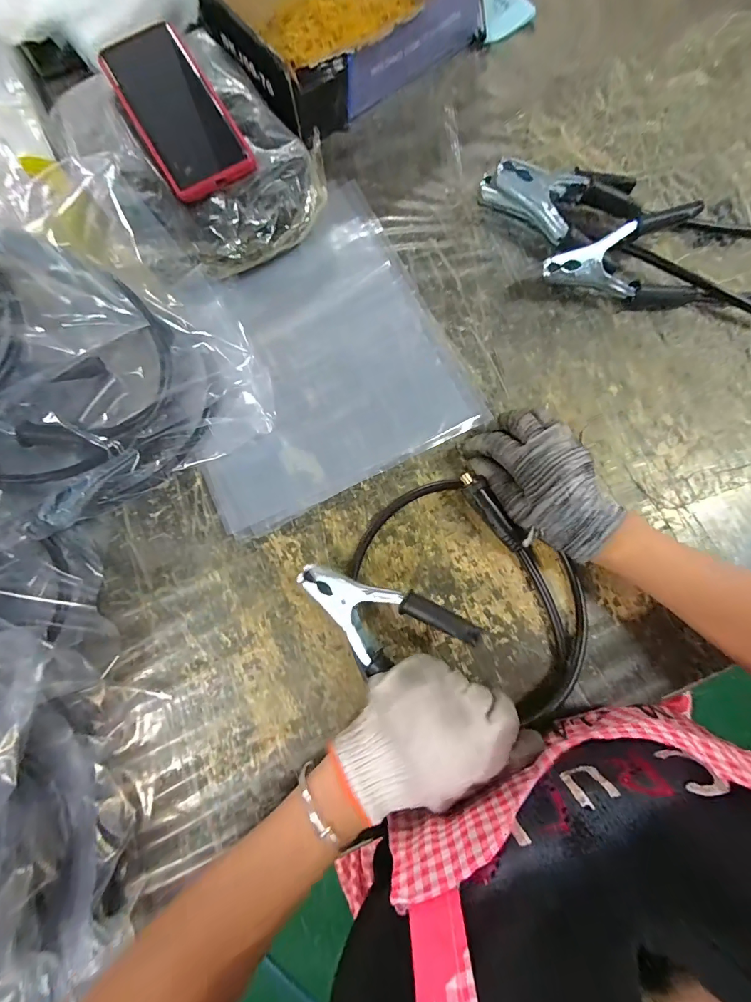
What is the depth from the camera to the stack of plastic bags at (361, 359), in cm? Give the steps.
Opposite edges: (202, 475), (447, 337)
Real size parallel to the image plane ~ 27.5 cm
Size in the image = sqrt((447 - 202)**2 + (475 - 337)**2) = 281 px
Focal length ~ 400 px
Distance from the camera = focal length * real size / size in the image = 400 * 27.5 / 281 = 39.1 cm
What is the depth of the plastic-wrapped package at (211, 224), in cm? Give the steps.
Opposite edges: (100, 74), (285, 253)
Real size parallel to the image plane ~ 25.5 cm
Size in the image = sqrt((285 - 100)**2 + (253 - 74)**2) = 257 px
Distance from the camera = focal length * real size / size in the image = 400 * 25.5 / 257 = 39.7 cm
